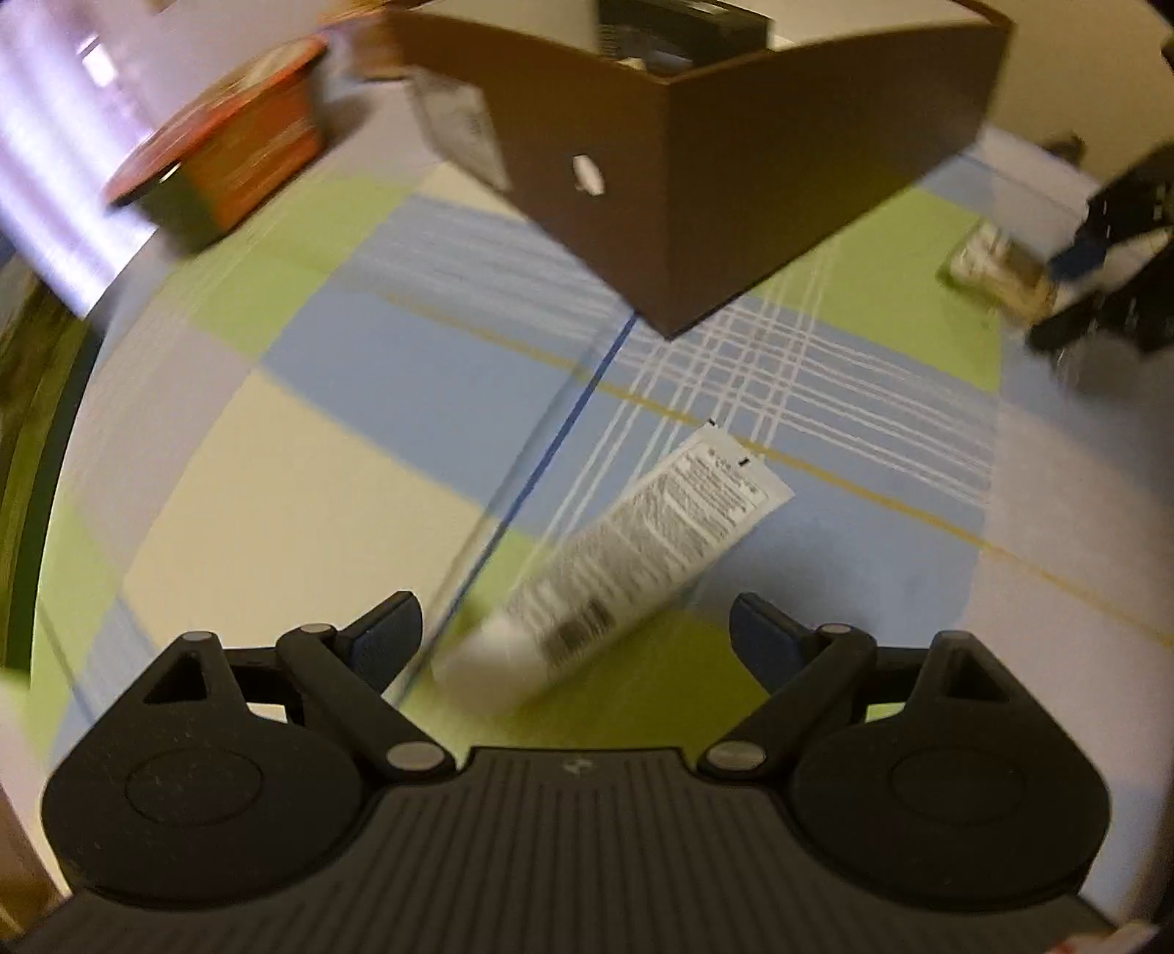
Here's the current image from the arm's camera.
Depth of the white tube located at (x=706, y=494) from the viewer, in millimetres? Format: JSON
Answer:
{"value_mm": 200}
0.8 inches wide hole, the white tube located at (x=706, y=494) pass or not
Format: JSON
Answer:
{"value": false}
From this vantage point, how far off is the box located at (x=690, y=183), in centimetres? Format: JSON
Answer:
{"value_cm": 16.2}
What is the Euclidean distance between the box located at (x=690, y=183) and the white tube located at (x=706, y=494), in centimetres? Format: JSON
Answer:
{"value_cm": 11.2}
